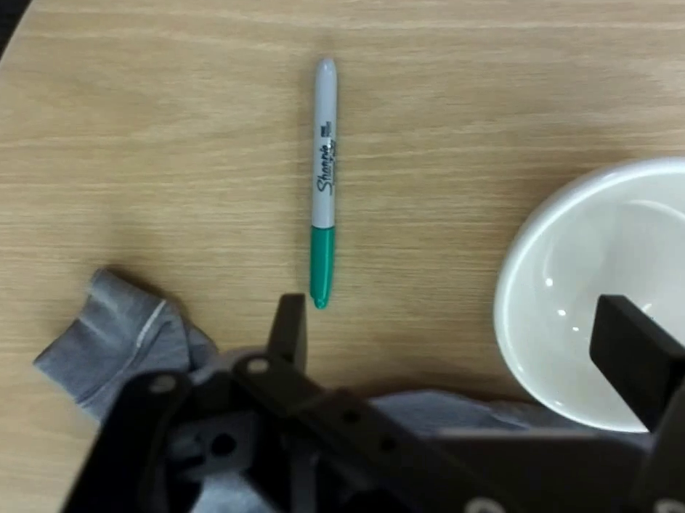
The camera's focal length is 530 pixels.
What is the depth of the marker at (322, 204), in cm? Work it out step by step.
True size ~ 13.5 cm
Edges: (320, 308), (327, 59)
Size in the image = sqrt((327 - 320)**2 + (308 - 59)**2) = 249 px
Distance from the camera = focal length * true size / size in the image = 530 * 13.5 / 249 = 28.7 cm
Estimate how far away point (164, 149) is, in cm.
29.2
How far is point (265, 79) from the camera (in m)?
0.272
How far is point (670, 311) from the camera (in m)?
0.292
